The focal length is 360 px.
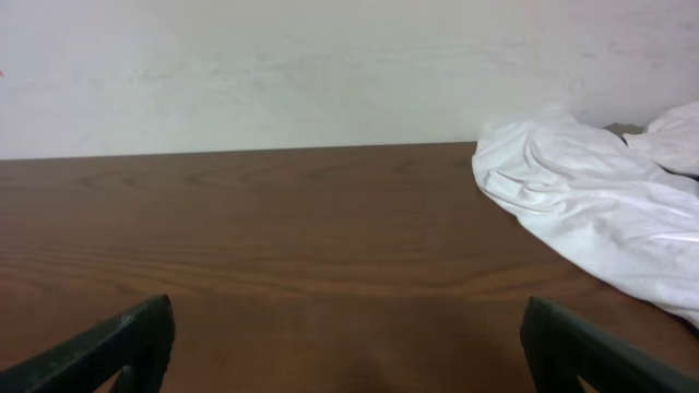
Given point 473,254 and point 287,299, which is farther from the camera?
point 473,254

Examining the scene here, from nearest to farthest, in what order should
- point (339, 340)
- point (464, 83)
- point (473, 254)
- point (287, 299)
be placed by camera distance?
1. point (339, 340)
2. point (287, 299)
3. point (473, 254)
4. point (464, 83)

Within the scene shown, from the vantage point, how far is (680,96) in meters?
0.521

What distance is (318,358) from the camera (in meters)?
0.271

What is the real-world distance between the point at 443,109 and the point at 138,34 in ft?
1.615

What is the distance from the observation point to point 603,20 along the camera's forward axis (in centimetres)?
48.0

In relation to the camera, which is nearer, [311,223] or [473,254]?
[473,254]

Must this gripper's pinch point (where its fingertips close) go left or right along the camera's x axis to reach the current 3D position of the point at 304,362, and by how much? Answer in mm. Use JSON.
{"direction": "left", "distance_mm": 32}

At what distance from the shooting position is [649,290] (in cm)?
28.1

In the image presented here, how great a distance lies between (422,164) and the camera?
0.534m

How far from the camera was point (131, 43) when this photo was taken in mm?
555

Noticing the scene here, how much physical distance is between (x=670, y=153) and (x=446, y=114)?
28.3cm

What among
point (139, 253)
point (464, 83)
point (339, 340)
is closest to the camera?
point (339, 340)

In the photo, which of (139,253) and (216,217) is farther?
(216,217)

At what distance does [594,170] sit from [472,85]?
218mm

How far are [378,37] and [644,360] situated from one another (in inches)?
20.46

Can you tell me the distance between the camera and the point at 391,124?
57.9 centimetres

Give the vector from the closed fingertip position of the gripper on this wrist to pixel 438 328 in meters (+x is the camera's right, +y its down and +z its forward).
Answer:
(0.075, 0.073, 0.191)

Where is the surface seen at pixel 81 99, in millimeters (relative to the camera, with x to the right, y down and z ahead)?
(-464, -167, 615)

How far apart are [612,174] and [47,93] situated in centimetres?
86.1

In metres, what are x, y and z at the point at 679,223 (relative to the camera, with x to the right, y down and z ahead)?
(0.291, 0.025, 0.307)

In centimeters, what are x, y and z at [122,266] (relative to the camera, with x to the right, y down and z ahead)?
(-24.4, 7.9, 38.4)

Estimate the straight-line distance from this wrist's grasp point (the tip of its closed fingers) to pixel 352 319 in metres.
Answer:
0.217

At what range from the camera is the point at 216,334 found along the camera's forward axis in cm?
29.8

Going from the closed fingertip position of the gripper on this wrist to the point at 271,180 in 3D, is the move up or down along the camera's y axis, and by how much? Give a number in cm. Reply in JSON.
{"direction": "up", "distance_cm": 5.6}

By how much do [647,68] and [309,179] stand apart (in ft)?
1.686

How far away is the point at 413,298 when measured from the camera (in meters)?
0.315
